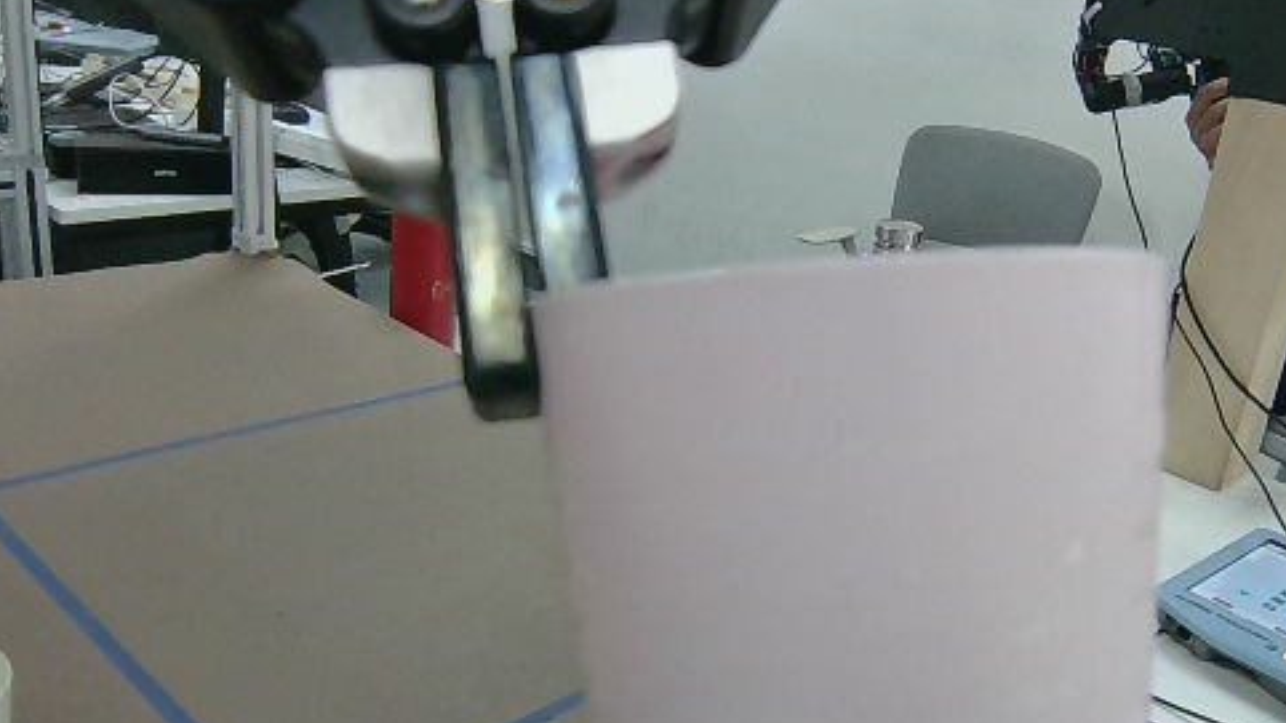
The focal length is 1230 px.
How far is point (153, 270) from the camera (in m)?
1.187
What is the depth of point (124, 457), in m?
0.839
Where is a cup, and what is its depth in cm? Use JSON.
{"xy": [860, 484], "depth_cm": 13.4}
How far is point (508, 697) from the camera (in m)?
0.652
